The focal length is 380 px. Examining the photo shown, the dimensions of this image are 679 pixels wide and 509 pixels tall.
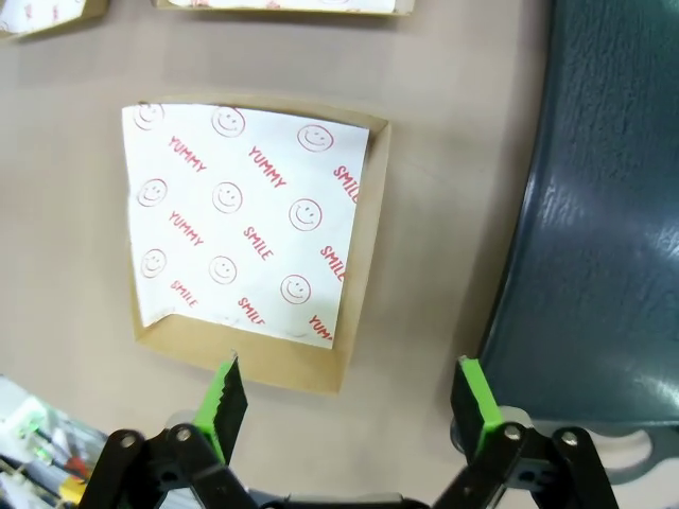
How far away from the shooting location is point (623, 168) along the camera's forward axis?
0.554 ft

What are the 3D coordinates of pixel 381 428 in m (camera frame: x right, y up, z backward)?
(0.027, -0.111, -0.241)

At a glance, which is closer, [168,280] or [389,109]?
[389,109]

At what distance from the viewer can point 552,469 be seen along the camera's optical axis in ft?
0.26

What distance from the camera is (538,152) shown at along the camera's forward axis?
17.4cm

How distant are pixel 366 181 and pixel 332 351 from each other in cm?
10.1

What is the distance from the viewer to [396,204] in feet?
0.65

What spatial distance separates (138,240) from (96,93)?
0.362 ft

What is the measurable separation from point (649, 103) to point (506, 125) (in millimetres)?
96

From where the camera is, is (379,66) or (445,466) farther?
(445,466)

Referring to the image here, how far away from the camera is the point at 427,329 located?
0.712 ft

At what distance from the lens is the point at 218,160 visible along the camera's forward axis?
195 millimetres

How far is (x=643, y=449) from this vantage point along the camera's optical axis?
205 mm

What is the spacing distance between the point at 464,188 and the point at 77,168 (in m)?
0.25

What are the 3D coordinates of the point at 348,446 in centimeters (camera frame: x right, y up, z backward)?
(0.5, -12.9, -24.9)

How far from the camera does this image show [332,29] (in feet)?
0.58
